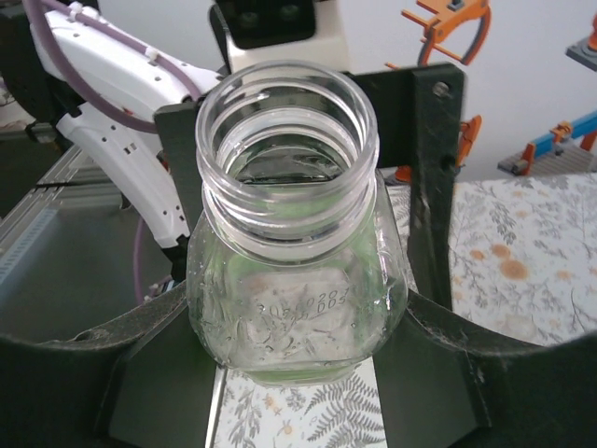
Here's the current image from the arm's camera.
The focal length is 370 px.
Operator: I'd like the distance from the camera to the spot at pixel column 462, row 68. I need it in inches. A rough figure will do. Leave out the unit.
Robot: 26
Operator: Would the spot at pixel column 162, row 299 be more than 9 inches from the camera in this shot? Answer yes or no.
Robot: no
Operator: Give me the range from the camera to the spot at pixel column 376, row 47. I need it in inches. A rough figure will do. Leave out the unit.
Robot: 25
Operator: How far back from the lens is the spot at pixel column 391, row 225 (inches)? A rough figure will do. Leave out the unit.
Robot: 4
